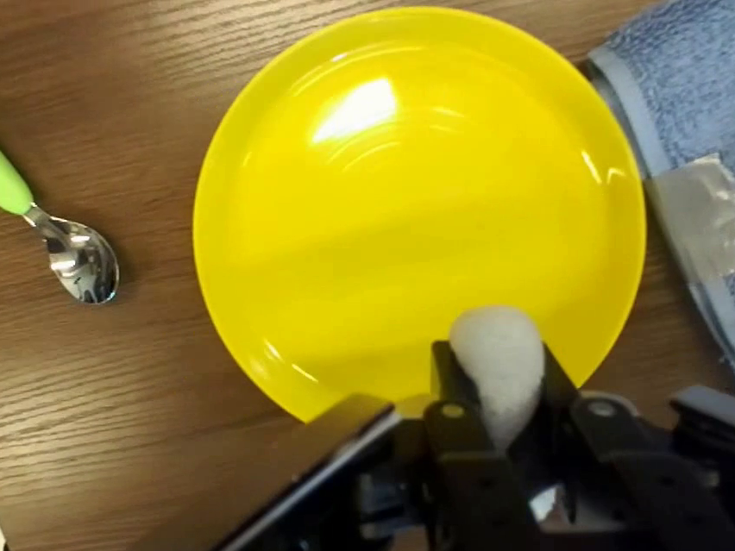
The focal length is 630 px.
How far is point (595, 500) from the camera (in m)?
0.11
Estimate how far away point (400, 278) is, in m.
0.28
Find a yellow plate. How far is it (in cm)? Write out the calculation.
Pixel: (420, 186)
Endpoints: (193, 236), (637, 175)
Span in pixels = sqrt((637 - 193)**2 + (236 - 175)**2) = 448 px
True span ~ 18.2 cm
Distance = focal length * true span / span in pixels = 630 * 18.2 / 448 = 25.6 cm
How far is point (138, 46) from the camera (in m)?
0.27
